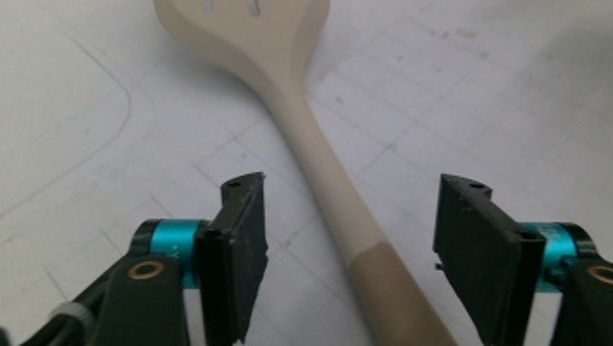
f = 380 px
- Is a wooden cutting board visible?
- no
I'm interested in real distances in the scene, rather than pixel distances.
- How far are pixel (179, 238) and pixel (55, 252) from each other? Tell me briefly.
- The 3D distance between pixel (179, 238) and pixel (55, 252) comes to 7.6 centimetres.
- distance from camera to pixel (43, 28)? Tell me briefly.
- Pixel (43, 28) appears at a camera distance of 19.8 centimetres.
